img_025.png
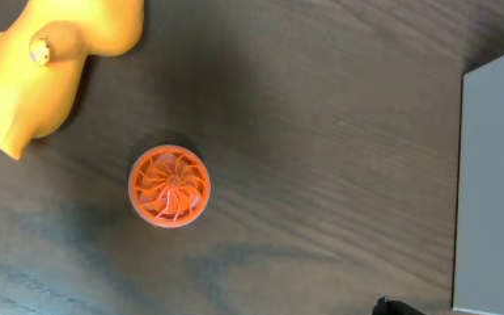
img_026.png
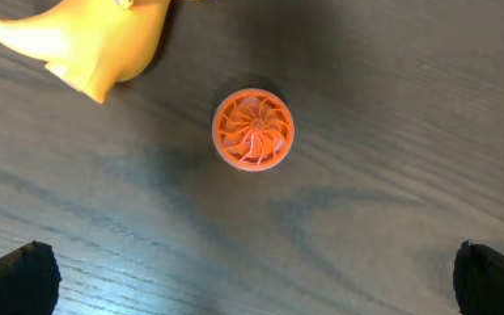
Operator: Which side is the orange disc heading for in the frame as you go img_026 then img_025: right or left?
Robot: left
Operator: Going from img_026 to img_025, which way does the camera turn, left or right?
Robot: right
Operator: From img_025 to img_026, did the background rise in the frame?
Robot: yes
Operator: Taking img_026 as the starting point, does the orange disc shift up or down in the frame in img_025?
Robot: down
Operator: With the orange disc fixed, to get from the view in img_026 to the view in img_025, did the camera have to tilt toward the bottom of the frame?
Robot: no
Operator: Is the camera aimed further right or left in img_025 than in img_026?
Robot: right
